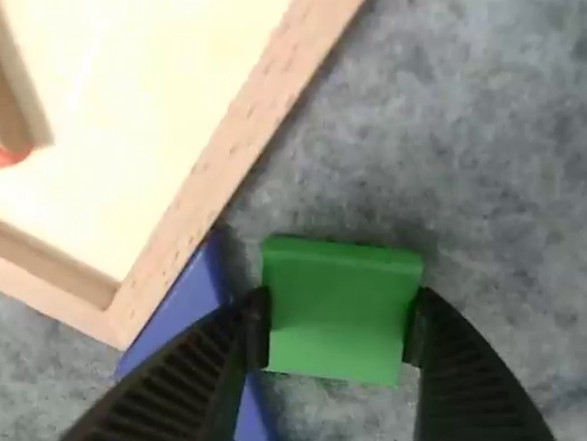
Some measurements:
Question: Which has the lower depth value, the spot at pixel 286,42 or the spot at pixel 553,287?
Answer: the spot at pixel 286,42

Question: Looking at this photo, what's the depth of the spot at pixel 2,221?
Answer: 4.7 inches

Question: Measure how far the spot at pixel 163,354 and the spot at pixel 286,42 are from each other.
Answer: 2.4 inches

